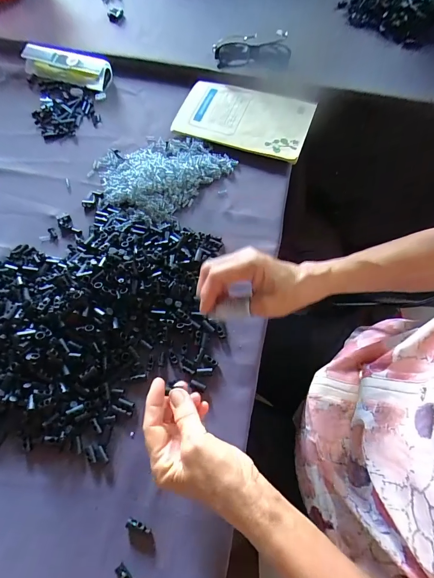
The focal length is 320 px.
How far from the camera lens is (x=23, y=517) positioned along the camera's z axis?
32.0 cm

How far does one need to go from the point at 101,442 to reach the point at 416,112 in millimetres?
667

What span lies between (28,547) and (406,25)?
0.970 meters

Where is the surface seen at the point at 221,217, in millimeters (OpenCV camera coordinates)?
(7, -103, 458)

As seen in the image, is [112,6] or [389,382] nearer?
[389,382]

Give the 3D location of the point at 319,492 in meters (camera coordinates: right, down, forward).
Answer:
(0.111, 0.220, 0.345)

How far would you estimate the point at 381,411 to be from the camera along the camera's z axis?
29.8cm

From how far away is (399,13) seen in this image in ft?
1.999

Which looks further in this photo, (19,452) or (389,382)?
(19,452)

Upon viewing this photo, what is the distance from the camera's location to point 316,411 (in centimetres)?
36.3

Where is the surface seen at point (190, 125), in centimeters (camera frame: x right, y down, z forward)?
(-4.2, -26.3, 51.4)

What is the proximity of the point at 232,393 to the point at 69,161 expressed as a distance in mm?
431

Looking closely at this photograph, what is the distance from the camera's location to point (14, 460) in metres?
0.337

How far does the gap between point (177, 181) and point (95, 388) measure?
30.0 cm

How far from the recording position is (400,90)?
664 millimetres

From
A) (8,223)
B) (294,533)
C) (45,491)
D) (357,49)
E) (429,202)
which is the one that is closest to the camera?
(294,533)

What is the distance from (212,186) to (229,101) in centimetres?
17.6

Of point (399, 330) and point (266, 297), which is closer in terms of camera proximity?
point (266, 297)

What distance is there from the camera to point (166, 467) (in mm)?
255

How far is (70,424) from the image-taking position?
337 mm

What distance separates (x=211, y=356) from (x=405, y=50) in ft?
2.243

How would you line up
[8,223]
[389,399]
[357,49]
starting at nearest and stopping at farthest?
[389,399] < [8,223] < [357,49]

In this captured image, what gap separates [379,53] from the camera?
0.630 m
